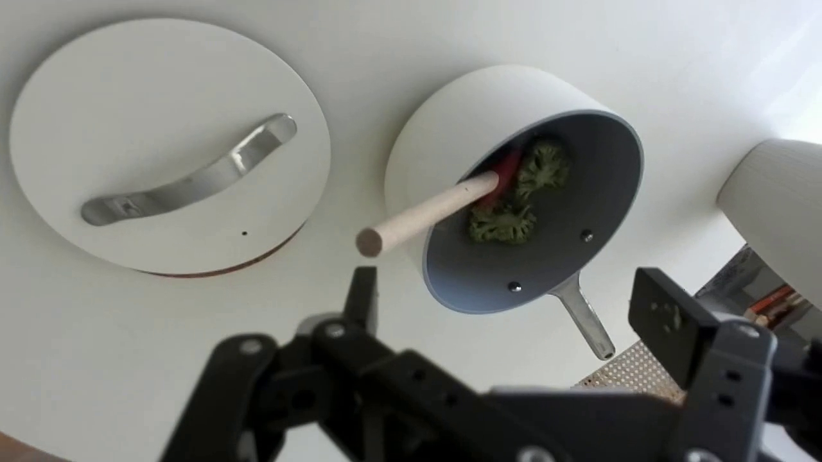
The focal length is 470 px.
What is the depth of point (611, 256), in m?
0.70
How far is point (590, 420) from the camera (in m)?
0.09
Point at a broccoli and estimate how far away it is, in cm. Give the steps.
Location: (546, 162)
Edges: (531, 145), (546, 186)
Size in pixels = sqrt((546 - 531)**2 + (186 - 145)**2) = 44 px
Actual size ~ 4.3 cm
Distance = focal length * actual size / size in pixels = 470 * 4.3 / 44 = 45.9 cm
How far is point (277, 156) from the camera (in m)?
0.37
